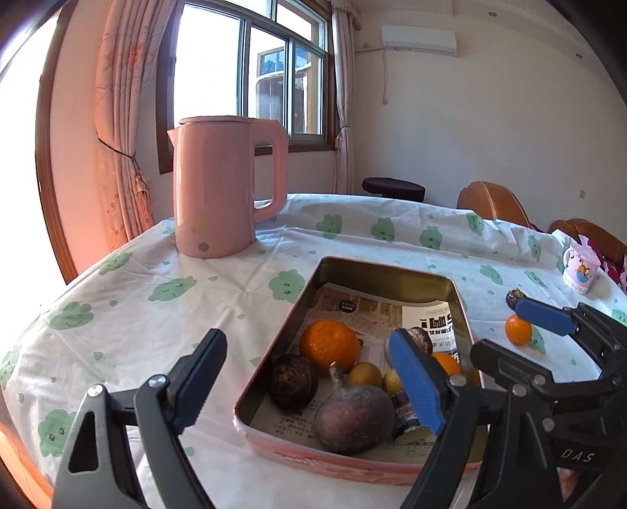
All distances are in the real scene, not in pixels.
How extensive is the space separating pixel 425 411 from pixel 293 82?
205.3 centimetres

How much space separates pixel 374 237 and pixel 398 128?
231.5 centimetres

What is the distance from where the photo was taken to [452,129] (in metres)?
1.786

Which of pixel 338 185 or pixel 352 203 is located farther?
pixel 338 185

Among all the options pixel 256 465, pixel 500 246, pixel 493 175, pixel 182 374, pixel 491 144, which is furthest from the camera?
pixel 493 175

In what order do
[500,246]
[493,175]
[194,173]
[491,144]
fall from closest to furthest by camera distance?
[194,173] → [500,246] → [491,144] → [493,175]

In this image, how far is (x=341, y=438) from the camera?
10.2cm

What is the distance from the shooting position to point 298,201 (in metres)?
0.444

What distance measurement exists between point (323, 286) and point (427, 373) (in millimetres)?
203

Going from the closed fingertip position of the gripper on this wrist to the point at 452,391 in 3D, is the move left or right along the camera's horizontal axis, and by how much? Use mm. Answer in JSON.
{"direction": "right", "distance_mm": 50}

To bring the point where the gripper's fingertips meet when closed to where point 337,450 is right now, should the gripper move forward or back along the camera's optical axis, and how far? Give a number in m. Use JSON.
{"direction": "back", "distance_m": 0.027}

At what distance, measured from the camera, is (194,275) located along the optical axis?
0.992ft

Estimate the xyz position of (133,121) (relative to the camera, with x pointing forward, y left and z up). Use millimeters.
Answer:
(555, 607, 516)

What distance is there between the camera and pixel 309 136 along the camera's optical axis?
1.902m

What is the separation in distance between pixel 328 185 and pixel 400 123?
3.430ft

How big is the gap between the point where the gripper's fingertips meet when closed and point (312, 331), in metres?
0.046

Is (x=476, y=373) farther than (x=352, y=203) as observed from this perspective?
No

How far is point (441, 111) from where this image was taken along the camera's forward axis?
1748mm

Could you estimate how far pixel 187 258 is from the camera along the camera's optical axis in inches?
13.47

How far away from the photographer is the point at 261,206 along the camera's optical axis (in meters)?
0.395

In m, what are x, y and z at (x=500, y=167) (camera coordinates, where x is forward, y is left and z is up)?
(1.688, -1.980, 1.031)

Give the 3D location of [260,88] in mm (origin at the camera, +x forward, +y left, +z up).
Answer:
(1281, 315, 1233)

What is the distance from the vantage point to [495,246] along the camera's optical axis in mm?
365

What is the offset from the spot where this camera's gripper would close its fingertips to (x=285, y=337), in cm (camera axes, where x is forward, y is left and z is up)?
(4.6, 1.6, -1.8)

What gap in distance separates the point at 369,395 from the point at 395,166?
258.3 cm

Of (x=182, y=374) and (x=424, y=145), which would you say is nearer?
(x=182, y=374)

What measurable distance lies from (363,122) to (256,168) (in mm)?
1528
